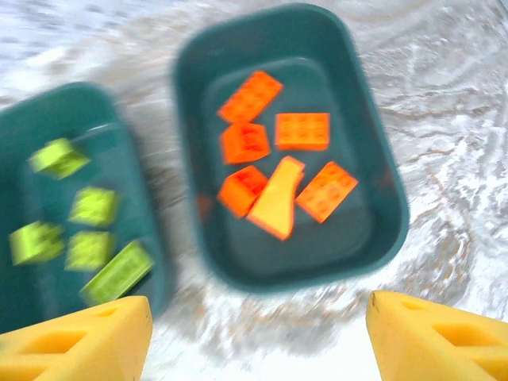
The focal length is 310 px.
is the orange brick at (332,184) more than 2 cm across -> yes
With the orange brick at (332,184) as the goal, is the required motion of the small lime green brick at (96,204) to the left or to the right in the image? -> right
